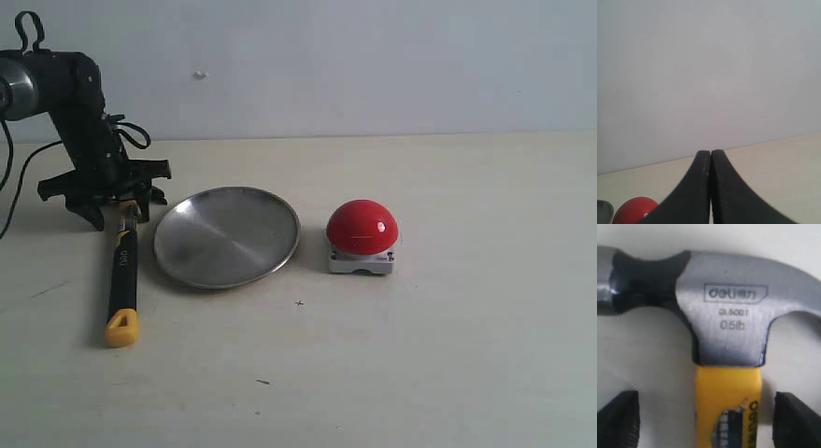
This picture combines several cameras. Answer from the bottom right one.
### Horizontal and vertical move so the jaws point at the hammer at <726, 334>? No need to be exact. Write numbers in words.
five millimetres to the right, thirty-nine millimetres up

### the depth at the hammer at <726, 334>? No need to be exact. Write numbers in words.
ninety-four millimetres

